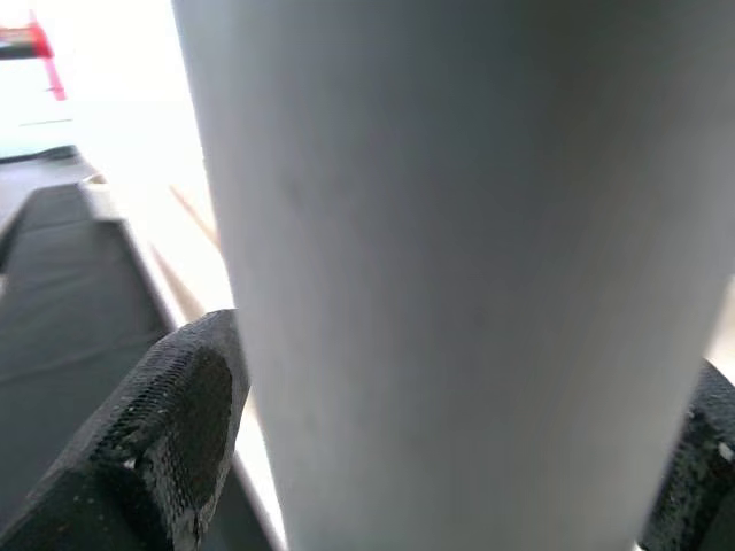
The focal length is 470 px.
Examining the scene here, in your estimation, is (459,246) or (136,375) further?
(136,375)

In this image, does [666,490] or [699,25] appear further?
[666,490]

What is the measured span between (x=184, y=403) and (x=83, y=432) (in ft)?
0.042

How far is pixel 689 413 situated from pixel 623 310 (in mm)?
27

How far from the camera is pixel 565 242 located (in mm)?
41

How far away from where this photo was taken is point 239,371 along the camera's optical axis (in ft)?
0.267

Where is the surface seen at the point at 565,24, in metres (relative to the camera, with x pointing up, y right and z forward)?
(0.019, 0.015, 0.035)

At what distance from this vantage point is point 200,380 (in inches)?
2.74

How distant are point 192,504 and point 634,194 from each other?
0.069 metres

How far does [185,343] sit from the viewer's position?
7.4 centimetres

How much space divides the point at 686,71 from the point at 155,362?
73 mm

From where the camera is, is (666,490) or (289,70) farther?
(666,490)

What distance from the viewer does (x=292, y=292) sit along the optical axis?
0.052 metres

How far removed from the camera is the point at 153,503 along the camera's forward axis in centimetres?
6.0

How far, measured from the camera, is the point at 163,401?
6.4cm

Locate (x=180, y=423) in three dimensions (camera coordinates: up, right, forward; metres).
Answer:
(-0.021, -0.026, 0.064)

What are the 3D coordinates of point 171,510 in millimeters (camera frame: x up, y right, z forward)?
(-32, -27, 63)

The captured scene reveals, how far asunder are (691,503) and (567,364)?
0.036m

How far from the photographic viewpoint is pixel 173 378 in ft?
0.220

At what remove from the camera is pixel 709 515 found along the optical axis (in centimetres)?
6.1
